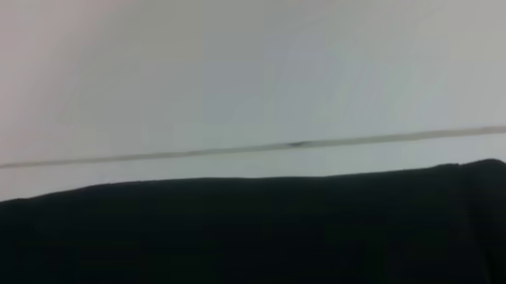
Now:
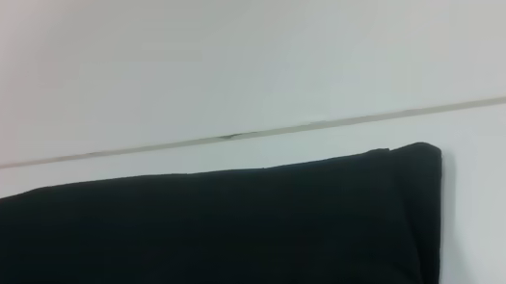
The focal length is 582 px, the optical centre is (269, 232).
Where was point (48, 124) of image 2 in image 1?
[107, 121]
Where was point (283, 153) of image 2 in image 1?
[354, 166]
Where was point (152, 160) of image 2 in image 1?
[215, 165]
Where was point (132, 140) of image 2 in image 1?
[194, 142]
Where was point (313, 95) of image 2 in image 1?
[386, 105]
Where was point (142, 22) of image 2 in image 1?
[202, 19]
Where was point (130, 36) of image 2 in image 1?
[190, 33]
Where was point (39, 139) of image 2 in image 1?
[98, 136]
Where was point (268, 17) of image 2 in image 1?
[335, 20]
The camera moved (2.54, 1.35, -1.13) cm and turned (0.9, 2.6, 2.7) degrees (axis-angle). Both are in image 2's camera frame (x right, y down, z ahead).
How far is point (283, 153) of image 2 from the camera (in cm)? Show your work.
Match in image 1: (354, 166)
Lens distortion: small
Corrected for the turn = (354, 166) rotated by (-0.9, -2.6, -2.7) degrees = (324, 172)
Disparity in x = 324 − 283 = 41 px
Pixels from centre = 324 − 269 = 55 px
Depth = (focal length × move right − pixels from centre × move ahead) / disparity = (582 × 2.54 − 55 × (-1.13)) / 41 = (1478.28 − (-62.15)) / 41 = 1540.43 / 41 = 37.6 cm
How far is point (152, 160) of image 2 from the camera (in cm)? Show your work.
Match in image 1: (215, 165)
Lens distortion: small
Corrected for the turn = (215, 165) rotated by (-0.9, -2.6, -2.7) degrees = (185, 177)
Disparity in x = 185 − 152 = 33 px
Pixels from centre = 185 − 269 = -84 px
Depth = (focal length × move right − pixels from centre × move ahead) / disparity = (582 × 2.54 − (-84) × (-1.13)) / 33 = (1478.28 − 94.92) / 33 = 1383.36 / 33 = 41.9 cm
